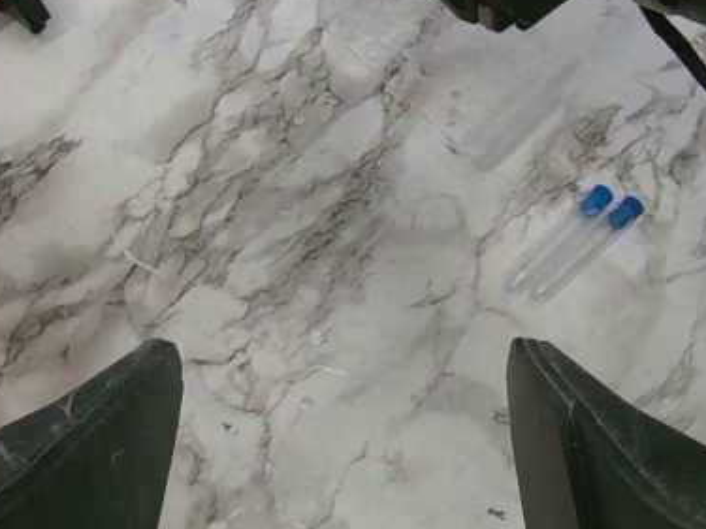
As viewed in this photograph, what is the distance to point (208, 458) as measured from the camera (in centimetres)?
38.6

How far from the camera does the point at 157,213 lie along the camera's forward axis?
0.424m

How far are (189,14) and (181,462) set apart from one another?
0.249m

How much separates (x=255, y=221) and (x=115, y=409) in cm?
32.2

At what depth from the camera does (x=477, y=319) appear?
1.392 ft

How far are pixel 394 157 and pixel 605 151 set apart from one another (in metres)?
0.125

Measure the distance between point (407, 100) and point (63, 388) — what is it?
0.780 feet

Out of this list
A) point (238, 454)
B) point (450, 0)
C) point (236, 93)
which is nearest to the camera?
point (450, 0)

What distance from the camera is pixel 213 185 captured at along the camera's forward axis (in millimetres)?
433

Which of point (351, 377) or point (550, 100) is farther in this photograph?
point (550, 100)

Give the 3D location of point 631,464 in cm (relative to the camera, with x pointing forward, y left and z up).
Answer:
(8.6, -3.0, -2.1)

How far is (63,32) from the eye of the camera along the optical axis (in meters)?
0.454

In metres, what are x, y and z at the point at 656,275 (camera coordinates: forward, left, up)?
(0.444, -0.168, -0.006)

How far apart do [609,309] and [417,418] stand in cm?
12.2

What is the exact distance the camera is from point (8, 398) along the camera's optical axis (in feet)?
1.266

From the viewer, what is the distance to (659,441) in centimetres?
9.4

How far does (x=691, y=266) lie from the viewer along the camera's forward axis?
0.449 meters

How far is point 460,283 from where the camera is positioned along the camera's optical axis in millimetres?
430

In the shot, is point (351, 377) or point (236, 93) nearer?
point (351, 377)

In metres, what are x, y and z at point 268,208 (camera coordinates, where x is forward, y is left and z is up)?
(0.432, 0.044, 0.030)

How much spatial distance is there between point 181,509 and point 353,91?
23.9cm

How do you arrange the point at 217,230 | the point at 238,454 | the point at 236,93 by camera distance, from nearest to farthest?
1. the point at 238,454
2. the point at 217,230
3. the point at 236,93
